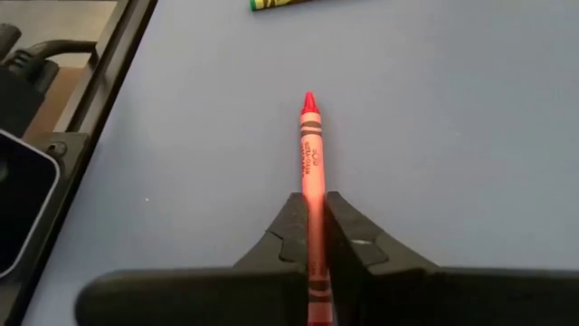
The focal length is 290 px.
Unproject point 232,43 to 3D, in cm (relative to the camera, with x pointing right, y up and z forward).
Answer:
(-2.6, 5.4, 13.4)

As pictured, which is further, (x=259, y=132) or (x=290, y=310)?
(x=259, y=132)

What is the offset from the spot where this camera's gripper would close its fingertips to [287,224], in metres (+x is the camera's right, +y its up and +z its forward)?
(-0.011, 0.002, -0.029)

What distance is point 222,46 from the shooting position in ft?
0.439

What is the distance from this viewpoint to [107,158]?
114mm

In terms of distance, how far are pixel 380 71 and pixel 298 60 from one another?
0.112 feet

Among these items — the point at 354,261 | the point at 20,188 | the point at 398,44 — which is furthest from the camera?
the point at 398,44

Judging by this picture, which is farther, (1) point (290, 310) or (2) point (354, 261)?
(2) point (354, 261)

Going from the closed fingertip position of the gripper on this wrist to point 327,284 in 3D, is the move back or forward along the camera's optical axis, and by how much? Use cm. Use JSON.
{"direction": "back", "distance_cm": 2.1}

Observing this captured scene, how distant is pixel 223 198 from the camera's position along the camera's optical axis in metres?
0.102

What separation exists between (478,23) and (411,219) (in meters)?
0.095

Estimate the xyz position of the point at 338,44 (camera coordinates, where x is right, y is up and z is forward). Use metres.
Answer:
(0.021, 0.051, 0.128)

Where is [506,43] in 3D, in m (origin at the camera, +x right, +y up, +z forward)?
(0.090, 0.049, 0.122)

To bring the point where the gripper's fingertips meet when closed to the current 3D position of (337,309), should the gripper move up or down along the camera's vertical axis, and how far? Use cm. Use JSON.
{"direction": "down", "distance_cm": 2.4}

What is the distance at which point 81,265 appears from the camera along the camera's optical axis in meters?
0.096

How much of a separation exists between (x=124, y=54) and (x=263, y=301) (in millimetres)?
142

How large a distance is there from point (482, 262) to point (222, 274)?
0.087 metres

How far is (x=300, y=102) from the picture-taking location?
0.376 ft

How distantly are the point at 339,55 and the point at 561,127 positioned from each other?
0.085 meters

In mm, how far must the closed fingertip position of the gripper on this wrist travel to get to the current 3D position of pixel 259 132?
37

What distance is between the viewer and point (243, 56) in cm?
12.9

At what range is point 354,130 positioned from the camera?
110mm

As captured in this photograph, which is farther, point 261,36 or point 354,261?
point 261,36

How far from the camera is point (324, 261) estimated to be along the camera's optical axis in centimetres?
9.2

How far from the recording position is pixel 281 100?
0.116m

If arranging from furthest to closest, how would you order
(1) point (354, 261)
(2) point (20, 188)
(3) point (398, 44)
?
(3) point (398, 44) > (2) point (20, 188) > (1) point (354, 261)

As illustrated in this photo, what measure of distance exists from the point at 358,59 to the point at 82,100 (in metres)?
0.120
